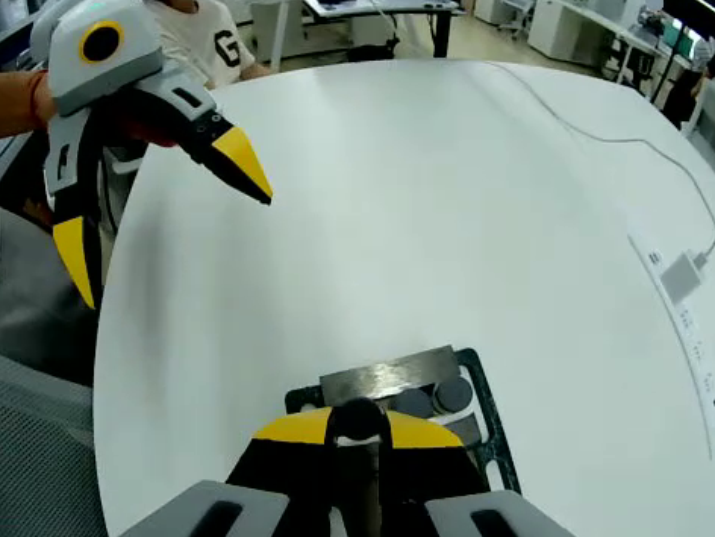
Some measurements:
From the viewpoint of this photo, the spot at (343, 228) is 28.2 centimeters away.
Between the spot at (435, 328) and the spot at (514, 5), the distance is 391.8 centimeters.
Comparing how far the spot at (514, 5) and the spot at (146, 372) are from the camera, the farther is the spot at (514, 5).
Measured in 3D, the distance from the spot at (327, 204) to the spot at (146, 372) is 22.2 centimeters.
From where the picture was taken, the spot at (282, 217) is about 29.0 centimeters away.
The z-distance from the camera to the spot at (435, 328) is 23.1 centimeters.
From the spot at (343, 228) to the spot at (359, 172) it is 7.6 centimeters.
